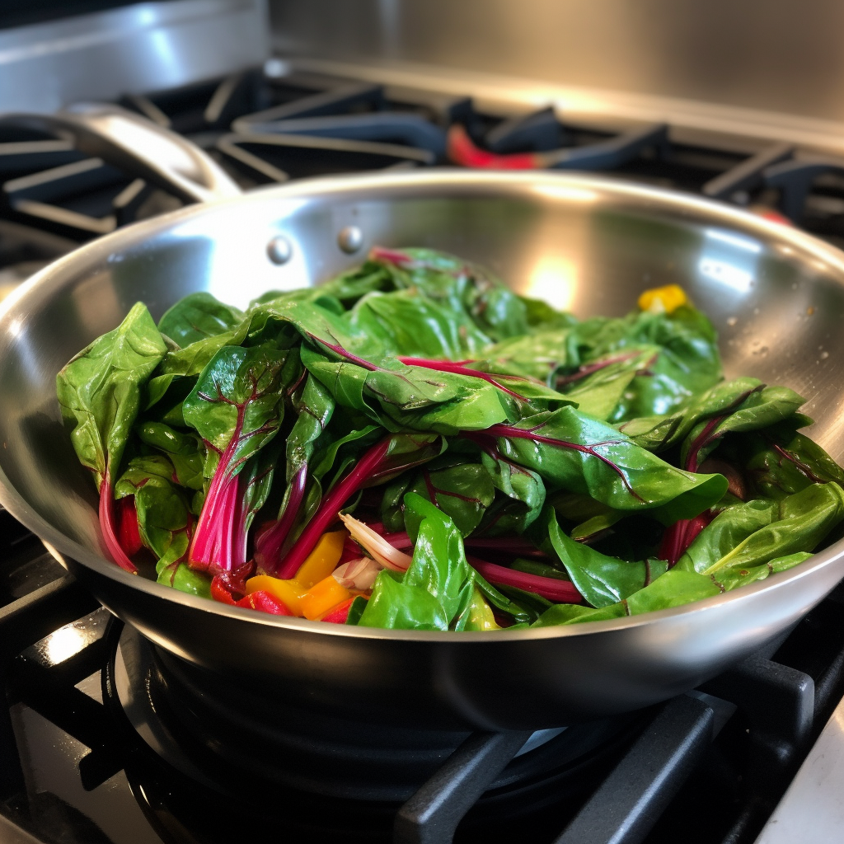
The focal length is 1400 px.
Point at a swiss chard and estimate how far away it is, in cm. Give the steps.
Location: (109, 406)
Endpoints: (114, 560), (132, 307)
Span in pixels = √((132 - 114)² + (560 - 307)²) = 254 px
Real span ≈ 9.6 cm
Depth = focal length × real span / span in pixels = 1400 × 9.6 / 254 = 52.9 cm
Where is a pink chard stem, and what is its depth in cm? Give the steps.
Location: (331, 508)
Endpoints: (279, 575), (387, 437)
Span in pixels = √((387 - 279)² + (575 - 437)²) = 175 px
Real span ≈ 6.4 cm
Depth = focal length × real span / span in pixels = 1400 × 6.4 / 175 = 51.2 cm
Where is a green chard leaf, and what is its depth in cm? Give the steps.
Location: (606, 466)
Endpoints: (494, 427), (714, 503)
Span in pixels = √((714 - 494)² + (503 - 427)²) = 233 px
Real span ≈ 8.2 cm
Depth = focal length × real span / span in pixels = 1400 × 8.2 / 233 = 49.3 cm
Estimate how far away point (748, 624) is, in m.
0.413
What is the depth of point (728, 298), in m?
0.664
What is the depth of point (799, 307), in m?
0.628
